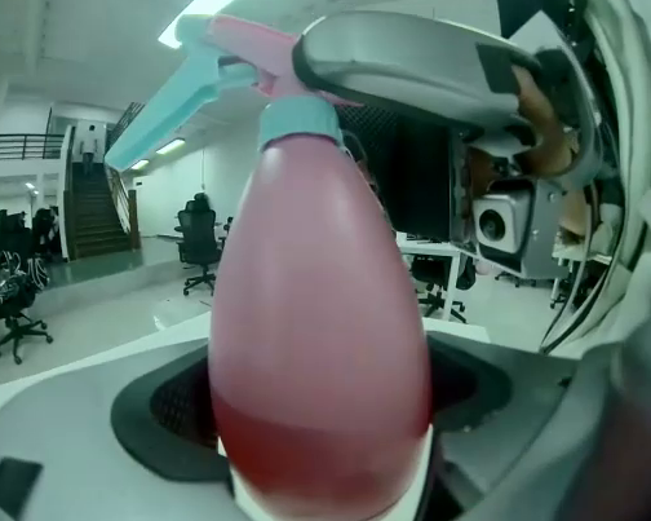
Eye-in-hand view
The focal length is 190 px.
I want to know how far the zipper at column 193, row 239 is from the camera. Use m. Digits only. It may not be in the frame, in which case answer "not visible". not visible
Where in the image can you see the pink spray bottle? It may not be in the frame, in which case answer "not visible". column 319, row 336
